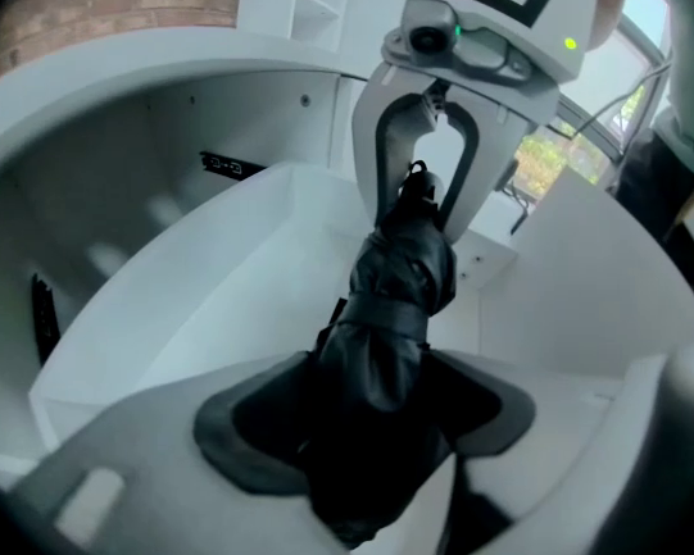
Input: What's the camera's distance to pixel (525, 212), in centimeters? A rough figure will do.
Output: Roughly 87 centimeters.
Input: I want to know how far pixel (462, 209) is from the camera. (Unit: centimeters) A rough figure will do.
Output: It's about 10 centimeters away.
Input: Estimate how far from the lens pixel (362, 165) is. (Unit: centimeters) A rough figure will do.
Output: It's 12 centimeters away.
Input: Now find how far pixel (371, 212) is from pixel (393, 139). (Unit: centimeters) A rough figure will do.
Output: Somewhere around 6 centimeters.
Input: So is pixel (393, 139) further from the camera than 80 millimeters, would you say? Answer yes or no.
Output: yes
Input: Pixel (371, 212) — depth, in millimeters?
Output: Estimated at 141 millimeters.
